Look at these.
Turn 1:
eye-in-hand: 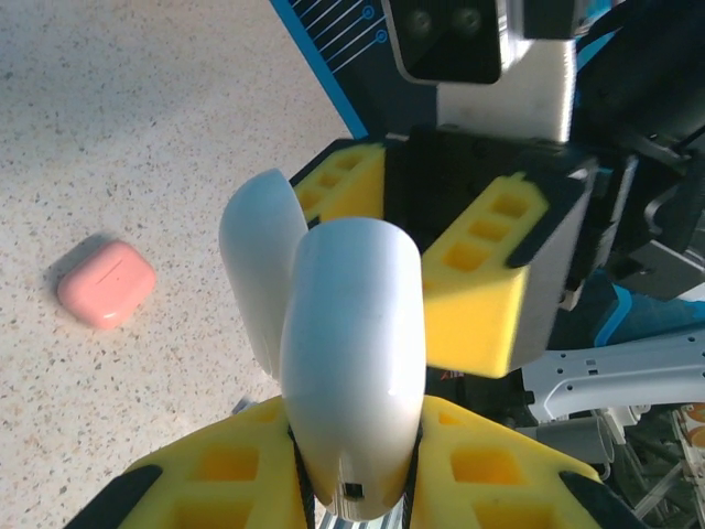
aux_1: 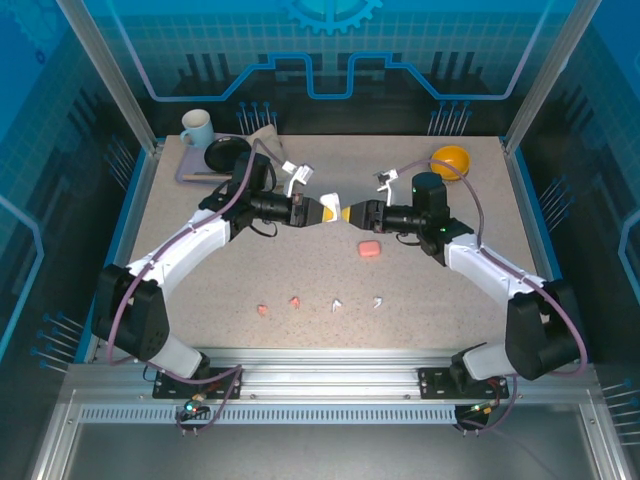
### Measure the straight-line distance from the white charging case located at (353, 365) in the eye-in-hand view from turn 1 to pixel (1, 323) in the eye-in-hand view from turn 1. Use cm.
28.0 centimeters

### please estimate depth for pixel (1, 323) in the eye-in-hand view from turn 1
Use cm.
24.5 centimeters

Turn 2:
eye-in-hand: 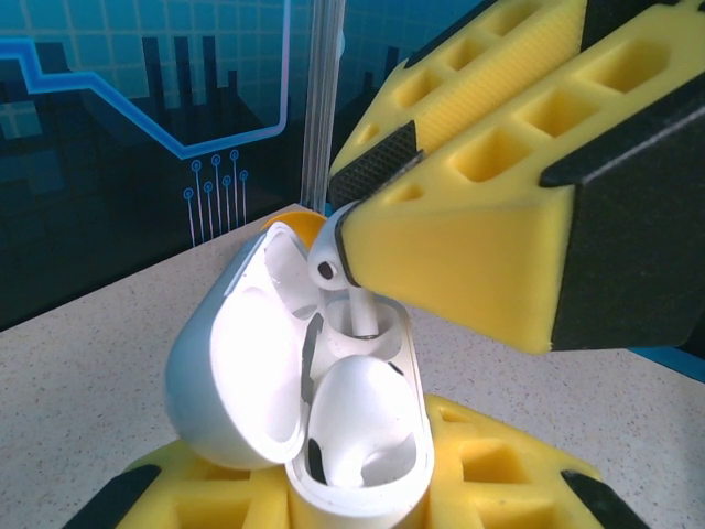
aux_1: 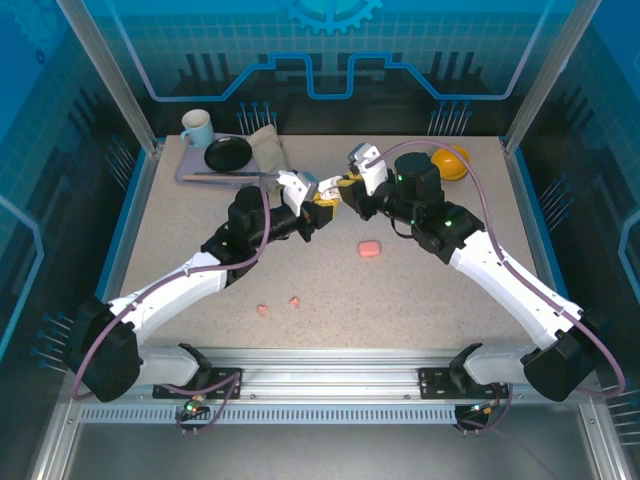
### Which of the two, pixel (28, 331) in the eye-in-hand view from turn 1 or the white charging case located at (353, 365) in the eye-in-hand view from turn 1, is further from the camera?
pixel (28, 331) in the eye-in-hand view from turn 1

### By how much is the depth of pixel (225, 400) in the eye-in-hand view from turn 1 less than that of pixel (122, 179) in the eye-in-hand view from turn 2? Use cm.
20.1 centimeters

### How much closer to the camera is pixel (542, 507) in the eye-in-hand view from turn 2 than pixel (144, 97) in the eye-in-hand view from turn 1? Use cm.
31.9 centimeters

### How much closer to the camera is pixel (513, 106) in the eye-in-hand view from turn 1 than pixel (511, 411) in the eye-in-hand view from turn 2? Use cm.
32.2 centimeters

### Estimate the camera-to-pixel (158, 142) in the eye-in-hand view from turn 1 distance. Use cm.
36.9 centimeters

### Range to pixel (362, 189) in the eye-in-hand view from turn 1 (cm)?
15.2 centimeters

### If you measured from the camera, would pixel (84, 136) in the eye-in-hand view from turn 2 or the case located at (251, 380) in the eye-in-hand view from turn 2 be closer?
the case located at (251, 380) in the eye-in-hand view from turn 2

